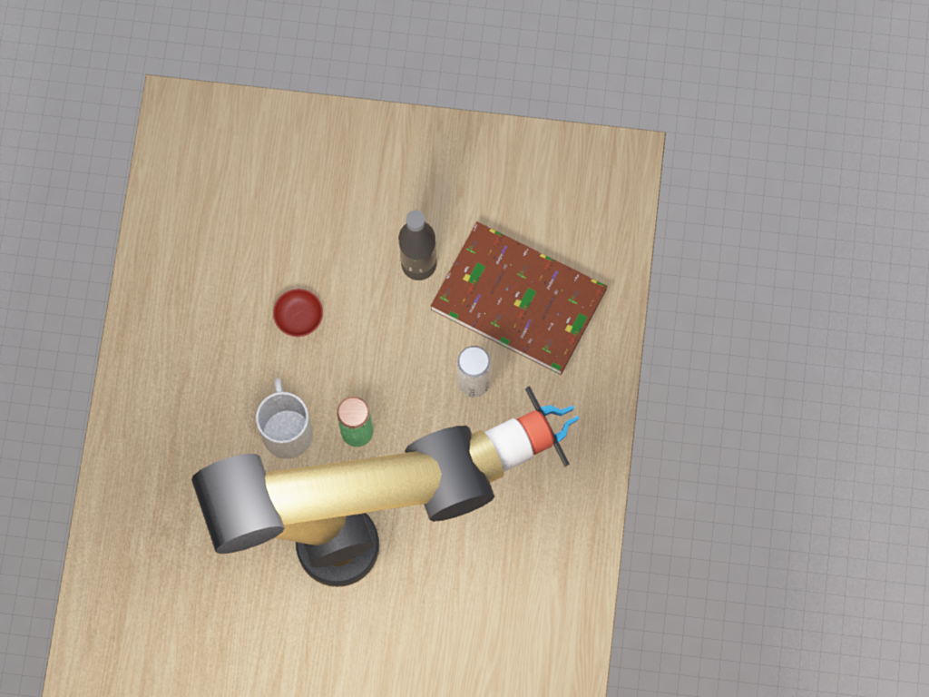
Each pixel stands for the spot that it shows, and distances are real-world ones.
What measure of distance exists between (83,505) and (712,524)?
1.301m

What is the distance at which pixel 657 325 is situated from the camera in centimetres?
478.6

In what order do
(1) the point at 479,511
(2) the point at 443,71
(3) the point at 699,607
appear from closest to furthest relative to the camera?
(1) the point at 479,511 < (3) the point at 699,607 < (2) the point at 443,71

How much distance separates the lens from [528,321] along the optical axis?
4.038m

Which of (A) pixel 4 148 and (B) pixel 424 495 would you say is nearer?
(B) pixel 424 495

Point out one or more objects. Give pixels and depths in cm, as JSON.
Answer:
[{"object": "can", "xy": [355, 421], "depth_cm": 387.8}, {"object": "mug", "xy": [284, 424], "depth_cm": 401.2}]

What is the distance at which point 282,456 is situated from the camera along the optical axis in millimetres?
3982

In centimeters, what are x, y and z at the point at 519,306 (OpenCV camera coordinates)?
(9.1, -7.0, 404.5)

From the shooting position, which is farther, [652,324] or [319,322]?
[652,324]

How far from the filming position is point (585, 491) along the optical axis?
398.2 centimetres

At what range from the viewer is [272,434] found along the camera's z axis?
4.007 meters

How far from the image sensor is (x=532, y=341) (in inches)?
158.61

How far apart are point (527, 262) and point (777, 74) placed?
1.090 meters

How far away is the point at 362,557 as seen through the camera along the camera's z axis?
391.9 centimetres

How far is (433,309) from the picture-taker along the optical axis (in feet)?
13.321

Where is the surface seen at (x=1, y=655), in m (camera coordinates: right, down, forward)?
(-0.876, 0.581, 4.618)

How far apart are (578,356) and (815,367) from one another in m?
0.871

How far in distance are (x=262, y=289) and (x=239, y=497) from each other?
2.432 ft
